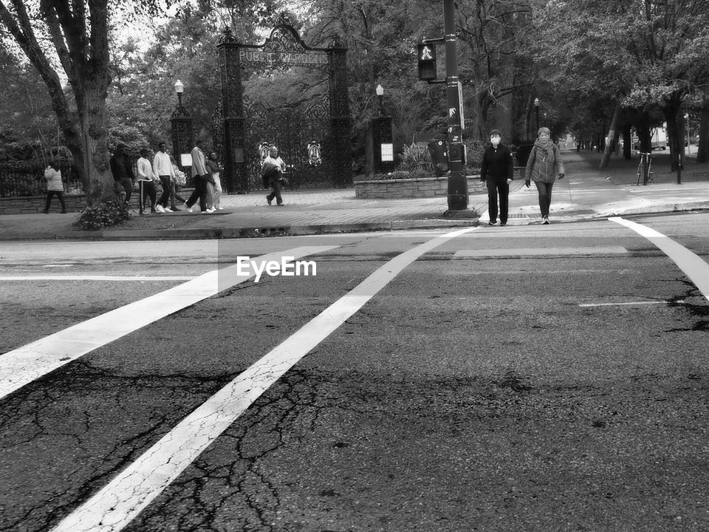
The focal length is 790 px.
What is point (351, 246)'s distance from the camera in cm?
1193

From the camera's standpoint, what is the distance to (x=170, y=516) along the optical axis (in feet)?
10.1

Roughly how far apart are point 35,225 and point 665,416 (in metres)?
17.7

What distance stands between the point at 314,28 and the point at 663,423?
3334 centimetres

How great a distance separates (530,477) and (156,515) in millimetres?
1530

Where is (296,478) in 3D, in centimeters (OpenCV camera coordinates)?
(-25, 91, 338)

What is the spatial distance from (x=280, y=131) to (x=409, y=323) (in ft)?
80.3

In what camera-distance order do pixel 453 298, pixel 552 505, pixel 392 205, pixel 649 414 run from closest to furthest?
pixel 552 505 → pixel 649 414 → pixel 453 298 → pixel 392 205

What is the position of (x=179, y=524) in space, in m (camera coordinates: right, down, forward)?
(-0.67, 0.98, 3.00)

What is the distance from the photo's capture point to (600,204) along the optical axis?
60.2ft

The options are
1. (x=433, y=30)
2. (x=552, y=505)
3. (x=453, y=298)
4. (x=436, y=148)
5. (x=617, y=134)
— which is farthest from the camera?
(x=617, y=134)

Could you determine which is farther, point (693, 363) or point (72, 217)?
point (72, 217)

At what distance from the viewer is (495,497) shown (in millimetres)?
3137

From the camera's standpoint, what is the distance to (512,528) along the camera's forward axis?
2.88 m

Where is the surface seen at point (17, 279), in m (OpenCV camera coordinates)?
(-4.03, 0.16, 9.46)

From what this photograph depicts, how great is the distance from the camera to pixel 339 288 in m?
7.99

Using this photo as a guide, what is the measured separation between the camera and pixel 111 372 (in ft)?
16.8

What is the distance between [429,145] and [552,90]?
1486 centimetres

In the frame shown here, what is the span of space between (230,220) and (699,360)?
44.4ft

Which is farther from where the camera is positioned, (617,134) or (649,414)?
(617,134)

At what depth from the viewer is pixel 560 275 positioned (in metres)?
8.28

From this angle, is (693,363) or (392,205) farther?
(392,205)

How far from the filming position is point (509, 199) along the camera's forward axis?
68.3 feet
